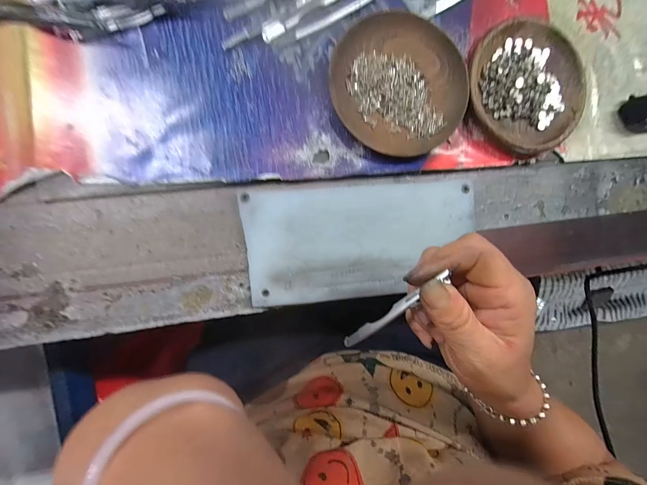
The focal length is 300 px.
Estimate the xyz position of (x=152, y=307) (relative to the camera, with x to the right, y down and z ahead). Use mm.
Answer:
(-134, 51, 244)

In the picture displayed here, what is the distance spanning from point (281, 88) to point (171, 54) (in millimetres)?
87

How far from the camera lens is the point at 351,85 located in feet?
0.816

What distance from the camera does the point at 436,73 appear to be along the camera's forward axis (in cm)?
25.8

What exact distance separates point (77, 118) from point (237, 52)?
130 mm

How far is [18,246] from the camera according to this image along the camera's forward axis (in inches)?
9.08

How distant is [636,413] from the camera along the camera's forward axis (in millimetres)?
1144

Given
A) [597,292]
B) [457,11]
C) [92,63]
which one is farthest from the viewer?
[597,292]

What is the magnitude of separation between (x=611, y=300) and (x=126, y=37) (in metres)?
1.297

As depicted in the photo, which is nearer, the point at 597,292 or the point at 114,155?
the point at 114,155

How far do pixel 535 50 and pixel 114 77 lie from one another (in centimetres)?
35.5

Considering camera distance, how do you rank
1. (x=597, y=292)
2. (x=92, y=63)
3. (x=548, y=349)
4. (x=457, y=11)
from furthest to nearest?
(x=548, y=349), (x=597, y=292), (x=457, y=11), (x=92, y=63)

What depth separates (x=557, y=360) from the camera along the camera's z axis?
3.260ft

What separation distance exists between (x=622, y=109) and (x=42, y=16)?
494mm

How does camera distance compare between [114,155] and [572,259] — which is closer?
[114,155]

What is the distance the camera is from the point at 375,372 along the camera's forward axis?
31.0cm

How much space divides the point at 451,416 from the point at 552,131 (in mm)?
286

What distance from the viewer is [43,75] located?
0.231 metres

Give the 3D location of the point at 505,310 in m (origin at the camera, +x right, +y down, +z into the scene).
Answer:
(0.105, 0.039, 0.169)

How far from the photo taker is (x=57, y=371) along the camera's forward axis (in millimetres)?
324

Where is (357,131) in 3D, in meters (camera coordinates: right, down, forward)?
(0.029, -0.091, 0.247)

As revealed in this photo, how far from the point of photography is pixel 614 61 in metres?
0.283
